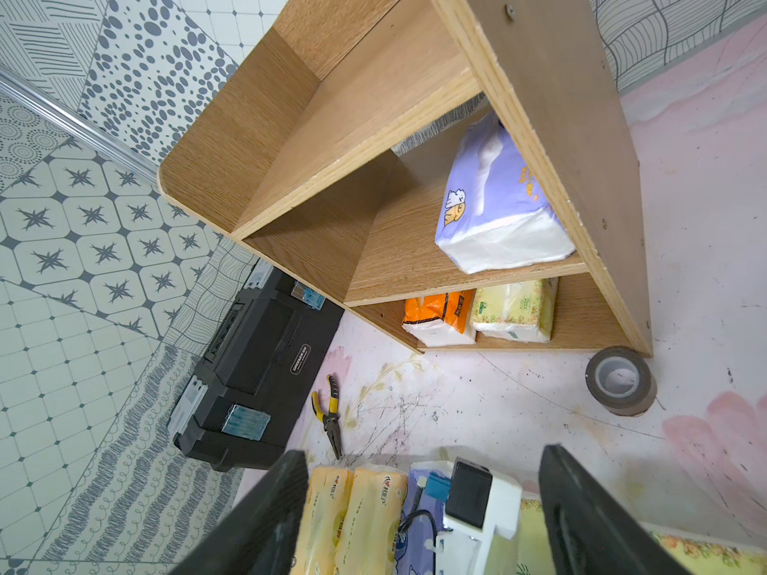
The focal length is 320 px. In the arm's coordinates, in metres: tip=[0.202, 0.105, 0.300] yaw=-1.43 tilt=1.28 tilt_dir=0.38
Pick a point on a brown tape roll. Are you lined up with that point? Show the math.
Brown tape roll: pixel (618, 376)
Where the gripper would land if lowered vertically: (644, 549)
Error right in the image: about 0.034 m, after correcting for the viewing angle (in raw pixels, the point is left of the landing spot)
Error up in the image: about 0.123 m
Image right, in the arm's axes = (cos(yaw), sin(yaw)) = (cos(-1.43), sin(-1.43)) = (0.140, -0.990)
Image up, in the arm's axes = (-sin(yaw), cos(yaw)) = (0.990, 0.140)
Move = error right * image right + error up * image up = 0.034 * (0.140, -0.990) + 0.123 * (0.990, 0.140) = (0.127, -0.016) m
Goal = tip + move = (0.202, 0.105) + (0.127, -0.016) = (0.329, 0.089) m
Distance to move = sqrt(0.127^2 + (-0.016)^2) = 0.128 m
Lined up (within 0.02 m)? 0.128 >= 0.02, so no
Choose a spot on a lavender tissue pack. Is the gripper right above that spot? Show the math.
Lavender tissue pack: pixel (499, 228)
Where the gripper would land if lowered vertically: (644, 549)
Error right in the image: about 0.018 m, after correcting for the viewing angle (in raw pixels, the point is left of the landing spot)
Error up in the image: about 0.149 m
Image right, in the arm's axes = (cos(yaw), sin(yaw)) = (cos(-1.43), sin(-1.43)) = (0.140, -0.990)
Image up, in the arm's axes = (-sin(yaw), cos(yaw)) = (0.990, 0.140)
Move = error right * image right + error up * image up = 0.018 * (0.140, -0.990) + 0.149 * (0.990, 0.140) = (0.150, 0.003) m
Goal = tip + move = (0.202, 0.105) + (0.150, 0.003) = (0.352, 0.108) m
Distance to move = sqrt(0.150^2 + 0.003^2) = 0.150 m
Lined up (within 0.02 m)? 0.150 >= 0.02, so no
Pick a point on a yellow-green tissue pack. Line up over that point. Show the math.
Yellow-green tissue pack: pixel (512, 308)
Where the gripper would land if lowered vertically: (644, 549)
Error right in the image: about -0.040 m
Error up in the image: about 0.210 m
Image right, in the arm's axes = (cos(yaw), sin(yaw)) = (cos(-1.43), sin(-1.43)) = (0.140, -0.990)
Image up, in the arm's axes = (-sin(yaw), cos(yaw)) = (0.990, 0.140)
Move = error right * image right + error up * image up = -0.040 * (0.140, -0.990) + 0.210 * (0.990, 0.140) = (0.202, 0.069) m
Goal = tip + move = (0.202, 0.105) + (0.202, 0.069) = (0.404, 0.174) m
Distance to move = sqrt(0.202^2 + 0.069^2) = 0.213 m
Lined up already (within 0.02 m)? 0.213 >= 0.02, so no
